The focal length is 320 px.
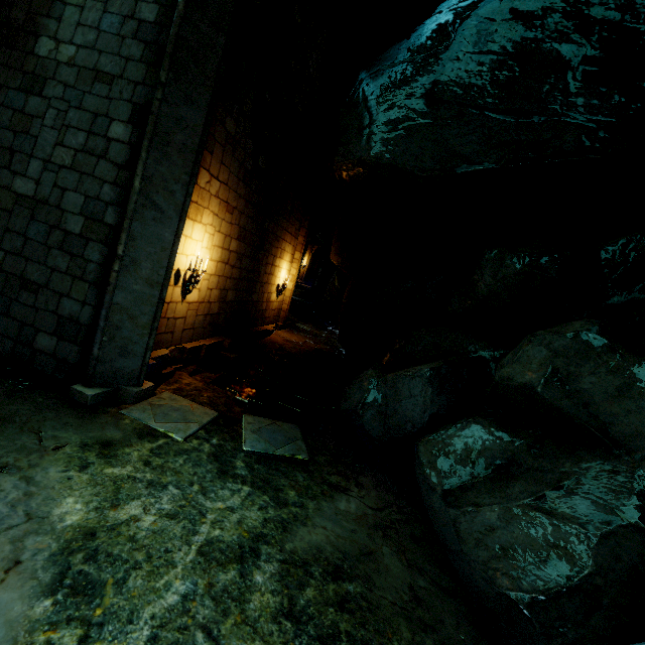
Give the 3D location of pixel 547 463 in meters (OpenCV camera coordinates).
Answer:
(2.81, 1.75, 4.02)

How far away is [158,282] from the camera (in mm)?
5203

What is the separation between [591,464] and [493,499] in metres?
1.16

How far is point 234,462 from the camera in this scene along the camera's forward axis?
185 inches

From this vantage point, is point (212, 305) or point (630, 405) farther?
point (212, 305)

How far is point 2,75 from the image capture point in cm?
557

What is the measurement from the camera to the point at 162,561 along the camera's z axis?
9.55 feet

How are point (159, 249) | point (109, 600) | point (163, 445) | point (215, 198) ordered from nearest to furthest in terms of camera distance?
point (109, 600), point (163, 445), point (159, 249), point (215, 198)

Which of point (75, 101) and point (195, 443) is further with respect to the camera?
point (75, 101)

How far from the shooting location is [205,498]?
3.82 metres

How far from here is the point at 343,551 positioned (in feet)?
12.8

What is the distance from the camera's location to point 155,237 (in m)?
5.04

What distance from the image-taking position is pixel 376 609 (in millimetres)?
3314

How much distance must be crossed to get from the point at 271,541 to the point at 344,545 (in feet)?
3.24

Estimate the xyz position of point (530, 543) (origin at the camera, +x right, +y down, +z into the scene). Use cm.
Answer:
(226, 241, 351)

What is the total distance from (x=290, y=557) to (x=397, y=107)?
6.99 m

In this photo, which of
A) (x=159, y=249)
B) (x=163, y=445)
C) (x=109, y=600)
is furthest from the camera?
(x=159, y=249)

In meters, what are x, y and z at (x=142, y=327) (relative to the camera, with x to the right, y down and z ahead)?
(-2.90, 0.07, 5.21)

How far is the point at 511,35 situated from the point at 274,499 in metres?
7.65

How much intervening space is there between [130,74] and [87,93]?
817mm

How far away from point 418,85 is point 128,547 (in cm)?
749

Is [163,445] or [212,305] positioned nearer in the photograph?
[163,445]

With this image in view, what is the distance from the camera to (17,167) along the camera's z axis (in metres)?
5.46
